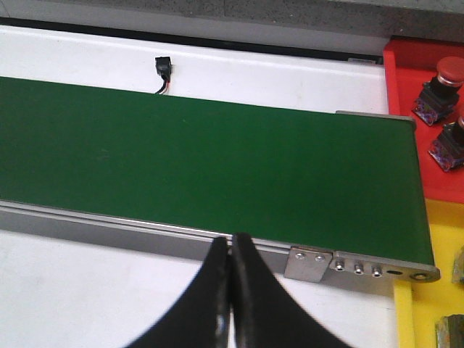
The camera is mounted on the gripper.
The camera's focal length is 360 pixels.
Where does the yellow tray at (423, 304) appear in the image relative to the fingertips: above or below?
below
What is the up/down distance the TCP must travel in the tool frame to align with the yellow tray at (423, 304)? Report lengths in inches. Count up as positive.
-6.2
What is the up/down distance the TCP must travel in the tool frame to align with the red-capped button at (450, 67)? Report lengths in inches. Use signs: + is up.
+1.3
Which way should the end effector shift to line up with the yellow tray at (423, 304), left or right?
right
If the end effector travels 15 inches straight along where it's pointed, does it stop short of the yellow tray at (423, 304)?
no
